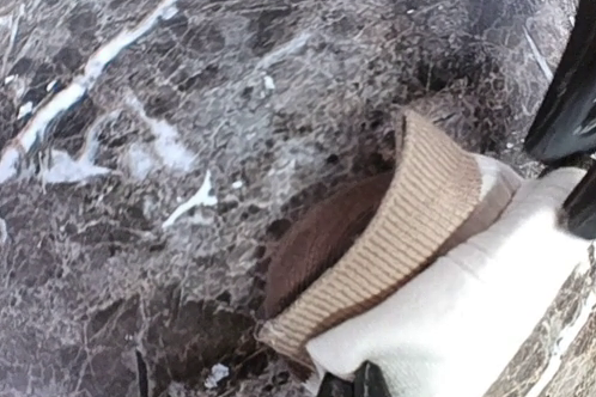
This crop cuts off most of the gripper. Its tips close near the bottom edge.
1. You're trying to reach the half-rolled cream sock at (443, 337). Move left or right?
Right
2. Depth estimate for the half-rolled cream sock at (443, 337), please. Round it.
Around 0.08 m
